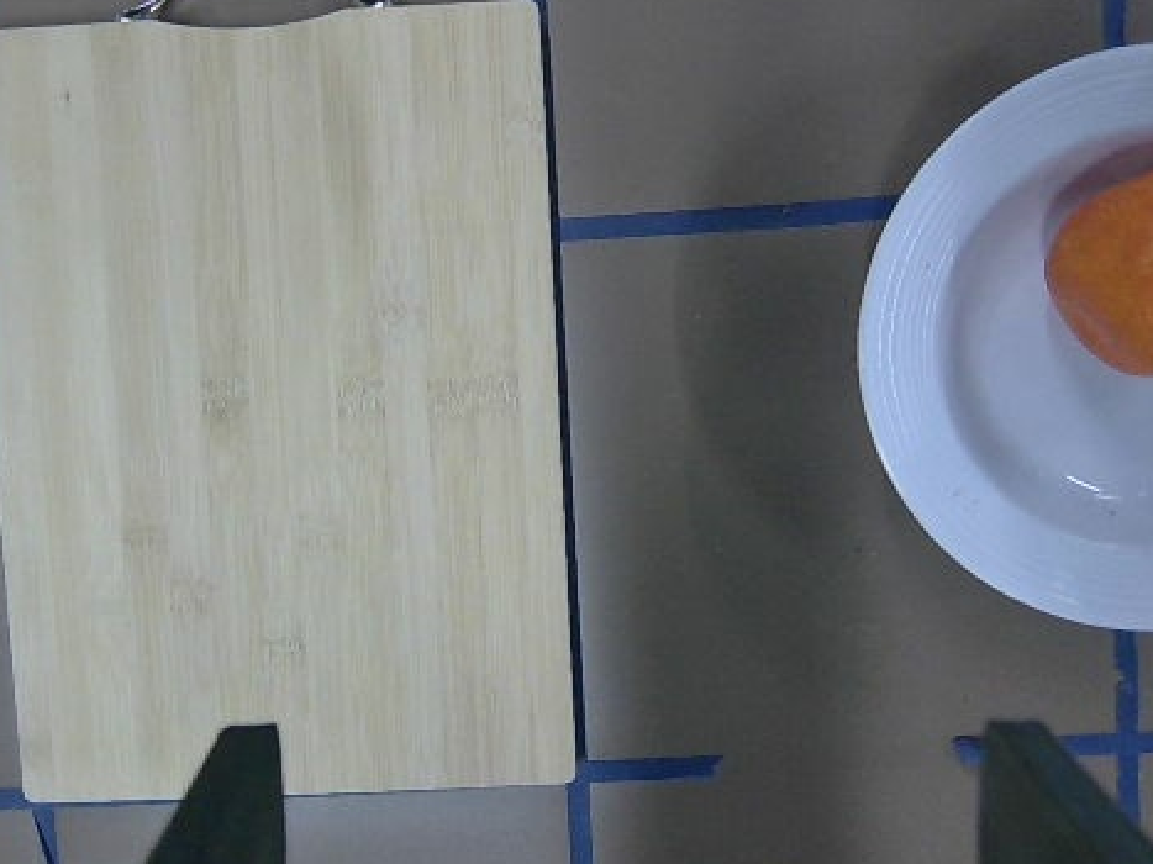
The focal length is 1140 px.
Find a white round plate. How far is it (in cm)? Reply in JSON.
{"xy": [1122, 499], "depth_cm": 48.3}
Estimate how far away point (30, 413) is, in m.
0.489
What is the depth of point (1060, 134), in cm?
44.8
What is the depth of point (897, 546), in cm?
49.5
